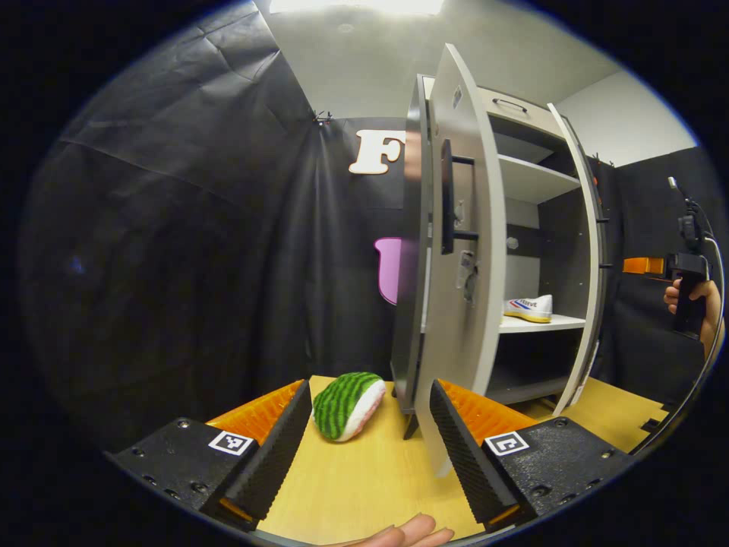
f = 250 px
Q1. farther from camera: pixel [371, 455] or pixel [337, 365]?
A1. Pixel [337, 365].

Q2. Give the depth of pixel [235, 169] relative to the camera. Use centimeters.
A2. Roughly 46.7 cm.

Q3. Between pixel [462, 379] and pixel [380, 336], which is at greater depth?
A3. Pixel [380, 336].

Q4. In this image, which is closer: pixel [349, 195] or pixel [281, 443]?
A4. Pixel [281, 443].

